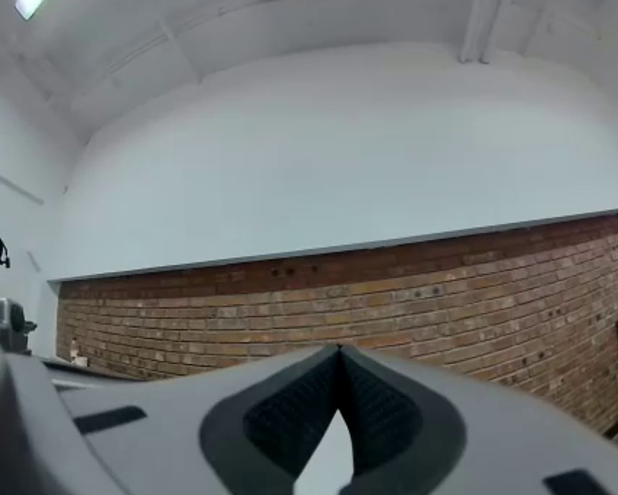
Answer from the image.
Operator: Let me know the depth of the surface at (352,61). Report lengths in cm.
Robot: 131.3 cm.
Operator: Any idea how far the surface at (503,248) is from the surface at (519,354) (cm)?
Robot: 53.0 cm.
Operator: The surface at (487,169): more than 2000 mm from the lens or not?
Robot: No.
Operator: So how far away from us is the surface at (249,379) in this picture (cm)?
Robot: 7.3 cm.
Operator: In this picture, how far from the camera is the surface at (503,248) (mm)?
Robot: 847 mm.
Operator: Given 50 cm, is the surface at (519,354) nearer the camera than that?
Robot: No.
